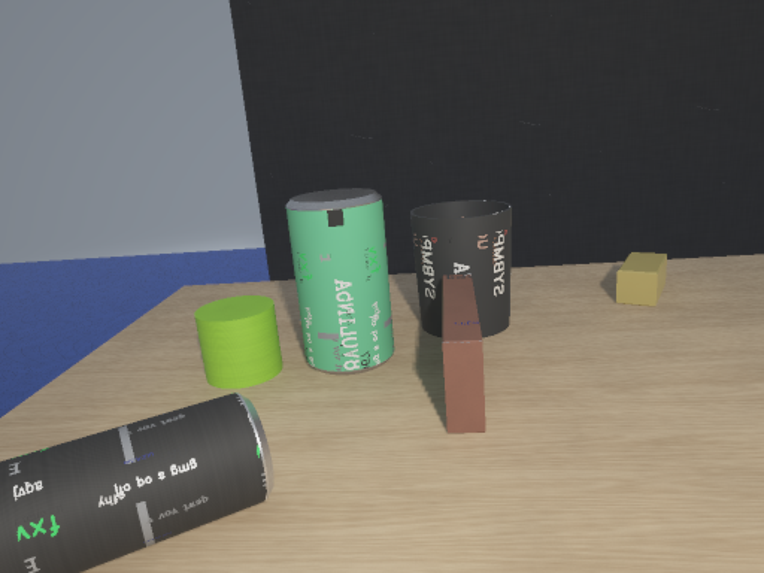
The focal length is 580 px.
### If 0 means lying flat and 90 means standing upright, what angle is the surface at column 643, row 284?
90°.

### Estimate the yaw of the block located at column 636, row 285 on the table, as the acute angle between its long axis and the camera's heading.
33°.

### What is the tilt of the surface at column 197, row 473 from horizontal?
68°.

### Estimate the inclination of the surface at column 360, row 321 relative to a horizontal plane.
90°.

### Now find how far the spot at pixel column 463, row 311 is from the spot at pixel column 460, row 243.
9 cm.

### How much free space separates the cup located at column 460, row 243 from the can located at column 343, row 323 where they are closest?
3 cm.

